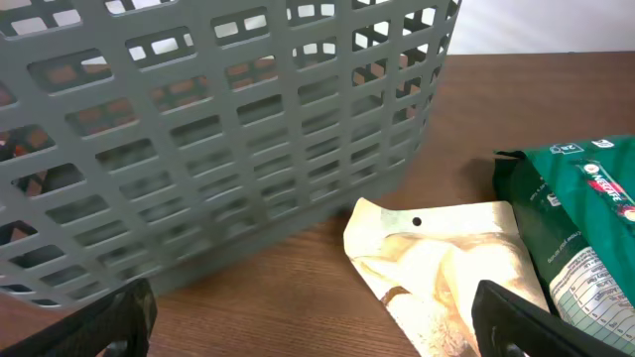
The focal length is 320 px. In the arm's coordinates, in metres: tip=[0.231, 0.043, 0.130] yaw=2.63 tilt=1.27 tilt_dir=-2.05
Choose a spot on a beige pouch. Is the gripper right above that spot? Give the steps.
Beige pouch: pixel (424, 252)
Where the gripper would land: below the image
Offset right in the image: about 0.062 m
Offset up in the image: about 0.080 m
Image right, in the arm's axes = (cos(yaw), sin(yaw)) = (cos(2.63), sin(2.63)) = (-0.872, 0.490)
Image up, in the arm's axes = (-sin(yaw), cos(yaw)) = (-0.490, -0.872)
Move = offset right * image right + offset up * image up = 0.062 * (-0.872, 0.490) + 0.080 * (-0.490, -0.872) = (-0.093, -0.039) m
Goal = tip + move = (0.231, 0.043) + (-0.093, -0.039) = (0.138, 0.004) m
Distance to move = sqrt((-0.093)^2 + (-0.039)^2) = 0.101 m
Lined up (within 0.02 m)? 0.101 >= 0.02, so no
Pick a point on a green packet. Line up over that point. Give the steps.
Green packet: pixel (566, 182)
Where the gripper would land: below the image
Offset right in the image: about 0.160 m
Offset up in the image: about 0.111 m
Image right, in the arm's axes = (cos(yaw), sin(yaw)) = (cos(2.63), sin(2.63)) = (-0.872, 0.490)
Image up, in the arm's axes = (-sin(yaw), cos(yaw)) = (-0.490, -0.872)
Move = offset right * image right + offset up * image up = 0.160 * (-0.872, 0.490) + 0.111 * (-0.490, -0.872) = (-0.194, -0.018) m
Goal = tip + move = (0.231, 0.043) + (-0.194, -0.018) = (0.037, 0.025) m
Distance to move = sqrt((-0.194)^2 + (-0.018)^2) = 0.195 m
Already lined up (within 0.02 m)? 0.195 >= 0.02, so no
